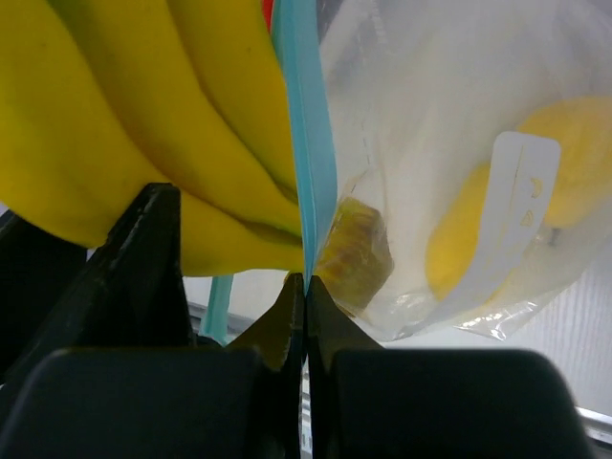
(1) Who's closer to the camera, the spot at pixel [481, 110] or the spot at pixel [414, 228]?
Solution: spot at pixel [481, 110]
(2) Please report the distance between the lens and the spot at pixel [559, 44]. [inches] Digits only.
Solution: 10.3
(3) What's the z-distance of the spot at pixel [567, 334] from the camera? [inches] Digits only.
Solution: 11.7
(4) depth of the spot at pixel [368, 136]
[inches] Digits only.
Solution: 12.9
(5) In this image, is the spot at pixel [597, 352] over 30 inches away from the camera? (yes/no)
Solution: No
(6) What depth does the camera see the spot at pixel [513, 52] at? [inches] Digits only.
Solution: 10.7
